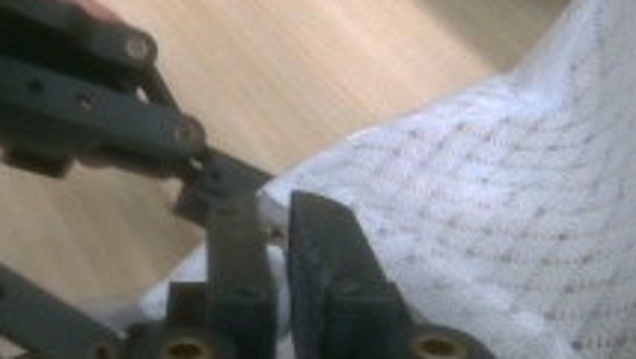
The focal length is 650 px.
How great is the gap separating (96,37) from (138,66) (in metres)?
0.01

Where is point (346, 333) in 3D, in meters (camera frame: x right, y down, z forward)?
(0.004, 0.021, 0.090)

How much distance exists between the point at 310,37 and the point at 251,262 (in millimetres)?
143

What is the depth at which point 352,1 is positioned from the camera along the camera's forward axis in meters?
0.23

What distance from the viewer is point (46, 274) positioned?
21.7 centimetres

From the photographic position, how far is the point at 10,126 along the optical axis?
0.12 metres

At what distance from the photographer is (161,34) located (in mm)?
240

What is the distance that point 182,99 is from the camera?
22.9 centimetres

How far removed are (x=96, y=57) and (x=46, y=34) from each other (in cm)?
1.9

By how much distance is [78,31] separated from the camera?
0.14 metres

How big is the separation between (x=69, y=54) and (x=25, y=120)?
0.03 m

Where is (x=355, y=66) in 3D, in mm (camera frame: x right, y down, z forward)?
(11, -37, 221)

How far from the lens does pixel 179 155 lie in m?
0.15

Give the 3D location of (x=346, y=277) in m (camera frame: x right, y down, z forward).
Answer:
(0.004, 0.014, 0.094)

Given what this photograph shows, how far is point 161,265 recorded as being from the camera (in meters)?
0.21

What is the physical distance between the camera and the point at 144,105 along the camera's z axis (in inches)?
5.58
